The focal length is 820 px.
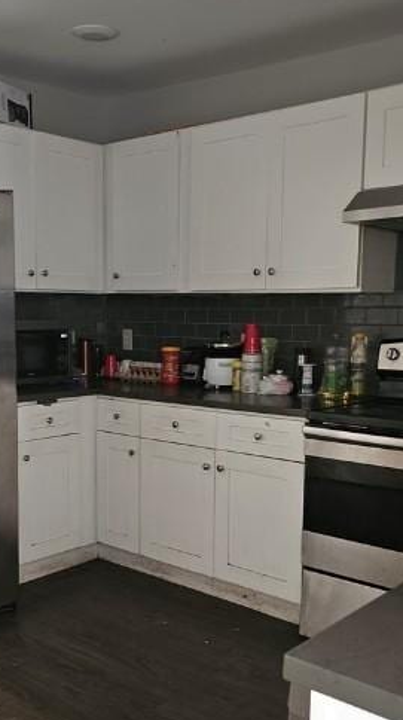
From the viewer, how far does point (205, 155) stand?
13.1 ft

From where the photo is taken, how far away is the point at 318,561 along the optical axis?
323 cm

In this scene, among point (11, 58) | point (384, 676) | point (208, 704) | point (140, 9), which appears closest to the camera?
point (384, 676)

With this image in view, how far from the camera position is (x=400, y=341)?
3513mm

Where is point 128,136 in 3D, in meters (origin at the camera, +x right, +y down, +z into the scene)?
(-0.43, -1.31, 4.89)

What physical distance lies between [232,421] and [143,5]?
172 centimetres

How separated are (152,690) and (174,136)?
2627 mm

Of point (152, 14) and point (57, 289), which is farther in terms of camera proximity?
point (57, 289)

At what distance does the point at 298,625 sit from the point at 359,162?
1938 mm

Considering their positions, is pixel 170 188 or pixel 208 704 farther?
pixel 170 188

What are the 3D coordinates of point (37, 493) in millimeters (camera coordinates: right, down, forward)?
(-779, 634, 3826)

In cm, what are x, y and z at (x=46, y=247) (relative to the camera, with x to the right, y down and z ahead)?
(-78, -57, 415)

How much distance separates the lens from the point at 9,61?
4122mm

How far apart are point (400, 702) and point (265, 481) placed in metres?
2.54

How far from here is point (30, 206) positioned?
4.06m

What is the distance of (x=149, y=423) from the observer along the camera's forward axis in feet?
12.8

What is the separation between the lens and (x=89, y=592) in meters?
3.75

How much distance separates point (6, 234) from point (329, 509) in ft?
5.64

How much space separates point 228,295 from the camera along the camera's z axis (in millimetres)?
4312

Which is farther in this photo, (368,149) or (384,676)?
(368,149)

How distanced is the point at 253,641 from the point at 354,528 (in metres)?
0.63

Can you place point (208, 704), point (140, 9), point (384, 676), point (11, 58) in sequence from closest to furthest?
point (384, 676) < point (208, 704) < point (140, 9) < point (11, 58)

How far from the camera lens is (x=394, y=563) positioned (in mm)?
3024
